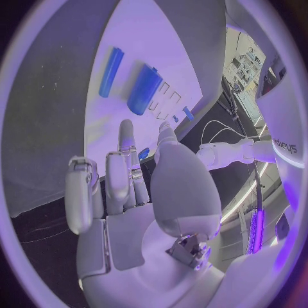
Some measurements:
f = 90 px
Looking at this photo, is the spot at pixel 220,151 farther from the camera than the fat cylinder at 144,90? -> Yes.
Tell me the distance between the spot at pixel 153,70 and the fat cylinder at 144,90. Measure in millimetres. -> ~27 millimetres.
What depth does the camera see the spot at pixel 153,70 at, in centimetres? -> ~10.0 centimetres.
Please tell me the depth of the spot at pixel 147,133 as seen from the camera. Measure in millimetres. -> ~277 millimetres.
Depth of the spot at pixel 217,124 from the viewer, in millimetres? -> ~591 millimetres.
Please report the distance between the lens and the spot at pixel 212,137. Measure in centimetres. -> ~62.0 centimetres.
